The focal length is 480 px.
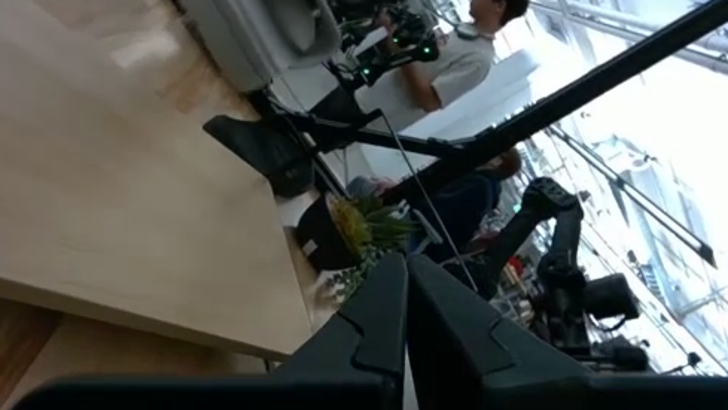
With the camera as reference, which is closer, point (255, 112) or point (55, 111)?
point (55, 111)

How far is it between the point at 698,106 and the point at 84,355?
4.234 m

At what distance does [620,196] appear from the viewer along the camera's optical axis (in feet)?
14.644

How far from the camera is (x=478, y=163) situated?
0.810 metres

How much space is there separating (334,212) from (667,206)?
4626 millimetres

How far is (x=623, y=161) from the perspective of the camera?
14.676 ft

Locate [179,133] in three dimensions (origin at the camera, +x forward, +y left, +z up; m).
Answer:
(0.378, 0.145, 0.056)

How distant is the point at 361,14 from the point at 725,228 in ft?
14.350

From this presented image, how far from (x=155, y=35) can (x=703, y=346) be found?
4975 mm

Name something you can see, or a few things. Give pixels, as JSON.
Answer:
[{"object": "person", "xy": [463, 49]}]

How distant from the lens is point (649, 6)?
3.447 meters

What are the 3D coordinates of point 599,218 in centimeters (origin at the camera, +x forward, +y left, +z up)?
(455.8, -224.2, -12.6)

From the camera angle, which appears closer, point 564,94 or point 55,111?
point 55,111

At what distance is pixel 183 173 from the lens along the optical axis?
35.4 cm

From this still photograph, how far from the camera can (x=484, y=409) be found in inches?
2.31

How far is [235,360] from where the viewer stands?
0.380m

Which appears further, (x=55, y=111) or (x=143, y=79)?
(x=143, y=79)

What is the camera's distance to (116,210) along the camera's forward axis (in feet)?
0.883
